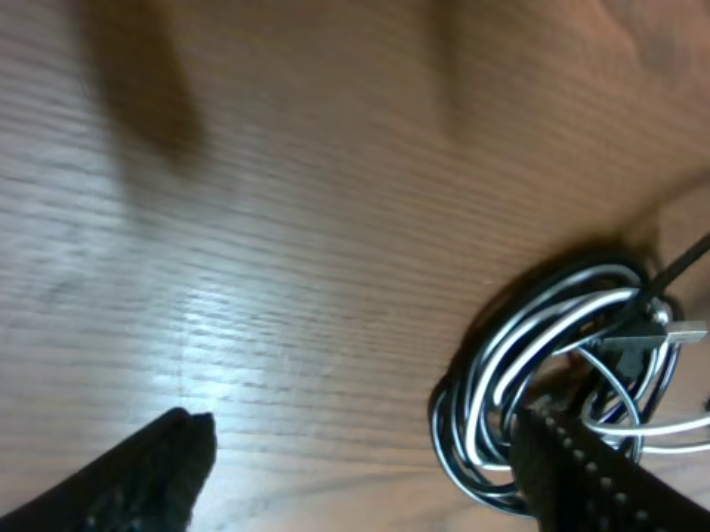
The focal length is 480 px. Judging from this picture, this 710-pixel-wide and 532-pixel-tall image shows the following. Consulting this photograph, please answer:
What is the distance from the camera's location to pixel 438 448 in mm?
197

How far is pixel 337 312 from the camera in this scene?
0.524ft

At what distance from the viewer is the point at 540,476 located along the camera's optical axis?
8.9 cm

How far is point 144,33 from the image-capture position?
0.108m

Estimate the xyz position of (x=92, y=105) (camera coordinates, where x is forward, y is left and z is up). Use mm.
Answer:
(111, 61, 37)

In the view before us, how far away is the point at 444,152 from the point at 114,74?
88 mm

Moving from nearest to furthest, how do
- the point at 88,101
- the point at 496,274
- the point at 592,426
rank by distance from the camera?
1. the point at 88,101
2. the point at 496,274
3. the point at 592,426

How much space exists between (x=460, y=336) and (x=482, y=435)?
1.71 inches

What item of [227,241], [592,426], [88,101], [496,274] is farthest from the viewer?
[592,426]

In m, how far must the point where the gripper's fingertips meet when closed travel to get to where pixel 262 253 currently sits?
0.066

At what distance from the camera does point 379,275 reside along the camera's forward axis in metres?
0.157

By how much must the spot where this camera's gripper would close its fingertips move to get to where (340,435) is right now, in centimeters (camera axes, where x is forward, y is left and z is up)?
(9.4, 0.7, -3.3)

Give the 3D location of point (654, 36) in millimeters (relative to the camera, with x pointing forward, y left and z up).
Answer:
(144, -92, 71)

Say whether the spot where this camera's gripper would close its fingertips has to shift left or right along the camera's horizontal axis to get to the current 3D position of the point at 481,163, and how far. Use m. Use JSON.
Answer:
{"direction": "right", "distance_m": 0.038}

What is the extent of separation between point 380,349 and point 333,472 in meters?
0.064

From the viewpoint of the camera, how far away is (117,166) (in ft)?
0.391

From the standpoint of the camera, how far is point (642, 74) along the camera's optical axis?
149mm

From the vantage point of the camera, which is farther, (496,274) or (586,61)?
(496,274)

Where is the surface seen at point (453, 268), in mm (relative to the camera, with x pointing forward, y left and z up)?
(165, -34, -1)

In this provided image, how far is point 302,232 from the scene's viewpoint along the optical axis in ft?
0.466

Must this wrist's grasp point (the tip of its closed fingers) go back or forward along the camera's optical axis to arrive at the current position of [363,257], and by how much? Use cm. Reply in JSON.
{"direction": "forward", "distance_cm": 5.7}

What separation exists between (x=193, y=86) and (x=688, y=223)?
190 mm

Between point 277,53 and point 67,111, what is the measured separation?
50 millimetres

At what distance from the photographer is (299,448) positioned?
0.186m

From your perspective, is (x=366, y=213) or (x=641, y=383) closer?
(x=366, y=213)

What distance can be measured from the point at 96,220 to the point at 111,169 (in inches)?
0.58

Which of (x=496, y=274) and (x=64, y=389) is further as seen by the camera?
(x=496, y=274)
